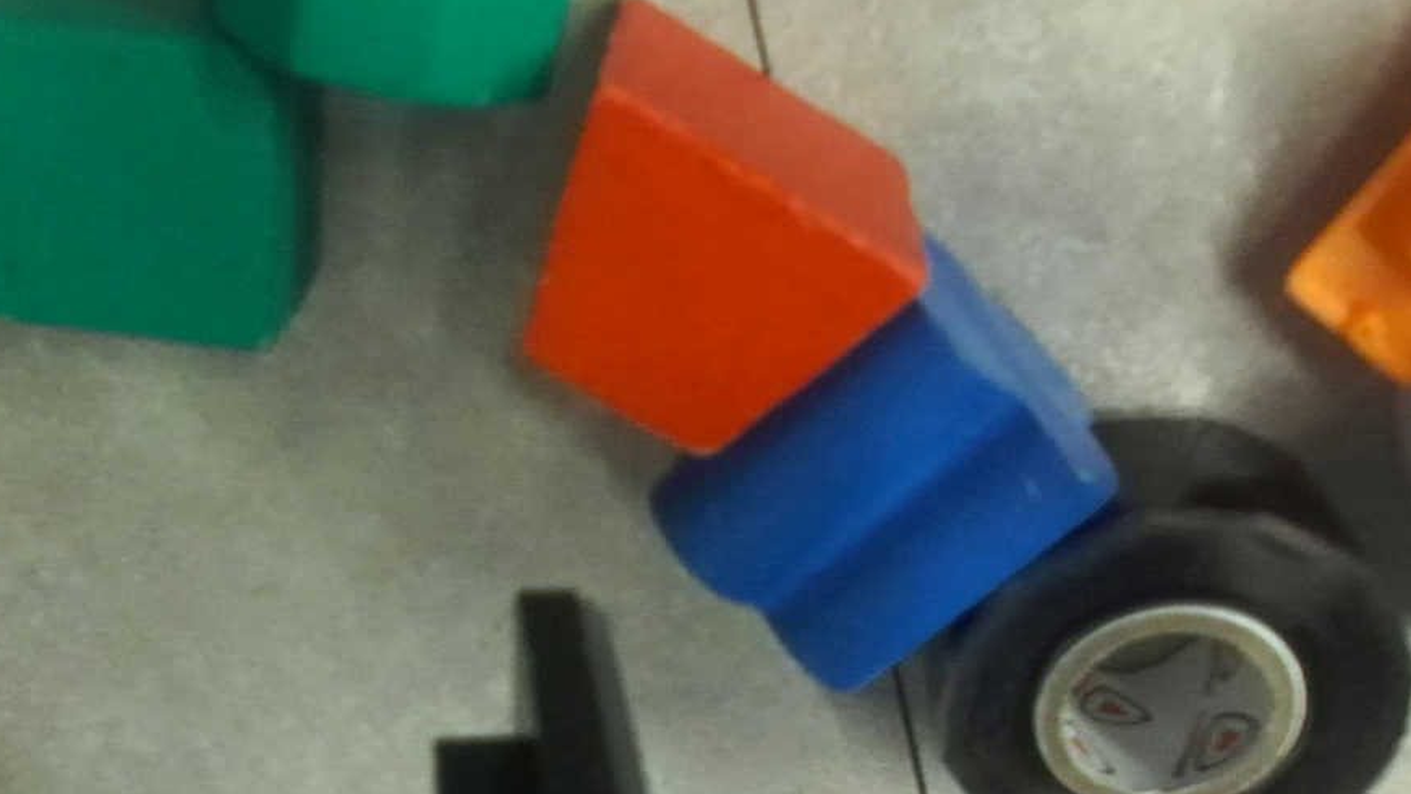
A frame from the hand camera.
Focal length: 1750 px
[request] Which way could the tape roll slide in the image and risk hitting the red-orange block seen at (x=736, y=253), right or left?
A. left B. right
[reply] A
[request] If a pan meant to centre the tape roll went the wrong way, which edge of the view would the tape roll drift toward, left or right?
A. right B. left
[reply] A
